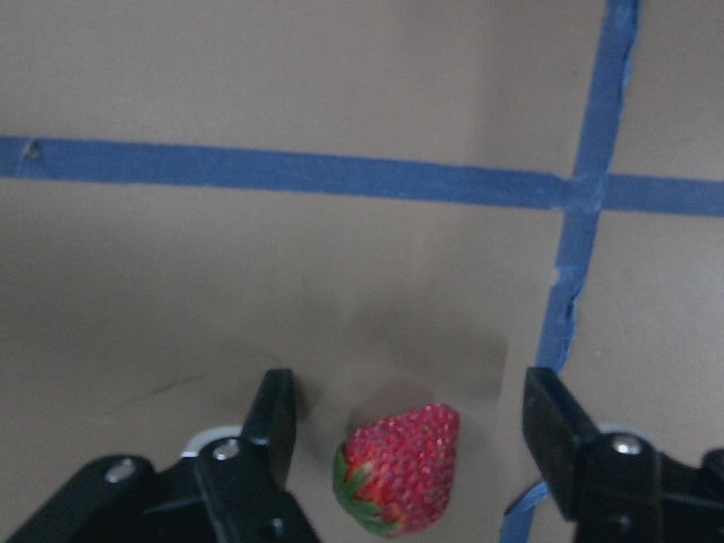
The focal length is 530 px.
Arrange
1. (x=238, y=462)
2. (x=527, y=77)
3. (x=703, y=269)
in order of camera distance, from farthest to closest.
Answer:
(x=703, y=269), (x=527, y=77), (x=238, y=462)

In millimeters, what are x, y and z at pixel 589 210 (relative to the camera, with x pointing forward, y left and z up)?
(142, -59, 16)

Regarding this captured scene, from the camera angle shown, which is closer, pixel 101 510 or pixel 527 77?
pixel 101 510

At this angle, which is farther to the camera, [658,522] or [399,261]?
[399,261]

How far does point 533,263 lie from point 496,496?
7.7 centimetres

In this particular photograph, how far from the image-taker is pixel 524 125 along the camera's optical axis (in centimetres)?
13.3

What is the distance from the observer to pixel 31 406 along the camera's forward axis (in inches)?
5.66

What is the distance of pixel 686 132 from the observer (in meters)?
0.138

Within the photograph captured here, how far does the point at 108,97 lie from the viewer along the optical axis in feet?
0.402

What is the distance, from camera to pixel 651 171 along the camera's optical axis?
140 mm

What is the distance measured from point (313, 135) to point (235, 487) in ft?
0.264

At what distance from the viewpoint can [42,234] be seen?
13.0 centimetres

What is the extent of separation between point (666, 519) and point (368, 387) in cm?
8.0

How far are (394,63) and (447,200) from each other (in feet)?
0.118

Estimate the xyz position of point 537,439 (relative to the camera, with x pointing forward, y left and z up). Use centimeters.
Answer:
(14.0, -4.4, -4.5)

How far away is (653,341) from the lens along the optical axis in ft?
0.512

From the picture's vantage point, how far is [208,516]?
0.088 metres
